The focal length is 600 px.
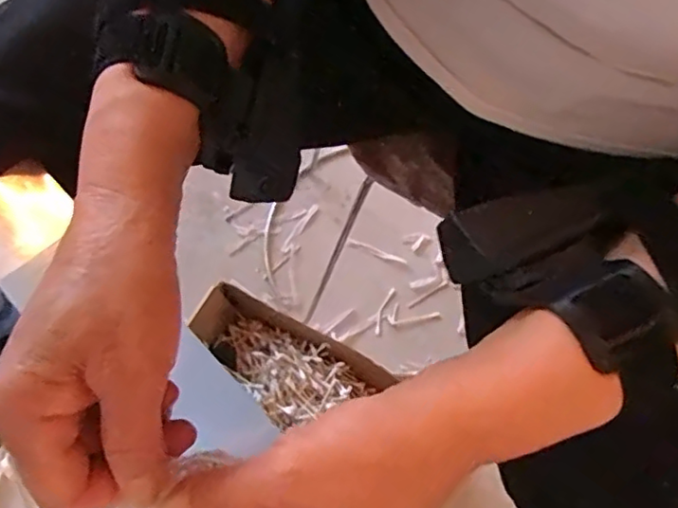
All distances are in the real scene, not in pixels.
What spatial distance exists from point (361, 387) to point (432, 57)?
1.701 feet

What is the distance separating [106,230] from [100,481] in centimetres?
9.2

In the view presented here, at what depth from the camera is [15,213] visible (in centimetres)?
34.5

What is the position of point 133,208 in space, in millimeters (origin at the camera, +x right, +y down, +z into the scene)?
(-73, -16, 208)

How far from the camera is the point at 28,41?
1.194 ft

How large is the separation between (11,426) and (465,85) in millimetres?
247

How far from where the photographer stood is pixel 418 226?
87.5 centimetres

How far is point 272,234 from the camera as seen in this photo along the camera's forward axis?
857mm

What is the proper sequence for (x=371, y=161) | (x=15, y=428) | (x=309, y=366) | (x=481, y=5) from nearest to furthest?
(x=15, y=428) → (x=481, y=5) → (x=371, y=161) → (x=309, y=366)

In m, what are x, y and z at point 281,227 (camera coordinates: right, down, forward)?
(-0.084, -0.037, 0.860)

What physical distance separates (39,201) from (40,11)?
11.8cm

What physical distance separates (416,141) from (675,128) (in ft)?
0.529

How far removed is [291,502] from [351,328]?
24.35 inches

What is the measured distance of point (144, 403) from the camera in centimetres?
20.1

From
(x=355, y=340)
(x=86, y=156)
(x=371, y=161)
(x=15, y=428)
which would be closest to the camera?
(x=15, y=428)

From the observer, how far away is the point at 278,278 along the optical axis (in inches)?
32.99

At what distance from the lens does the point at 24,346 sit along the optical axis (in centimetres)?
19.1

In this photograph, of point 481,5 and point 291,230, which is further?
point 291,230

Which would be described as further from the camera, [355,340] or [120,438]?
[355,340]

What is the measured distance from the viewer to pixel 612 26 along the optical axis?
20.8cm

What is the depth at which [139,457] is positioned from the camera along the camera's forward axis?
206 millimetres

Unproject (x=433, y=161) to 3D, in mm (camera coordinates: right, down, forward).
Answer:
(61, -61, 413)

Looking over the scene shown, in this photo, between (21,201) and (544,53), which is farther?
(21,201)
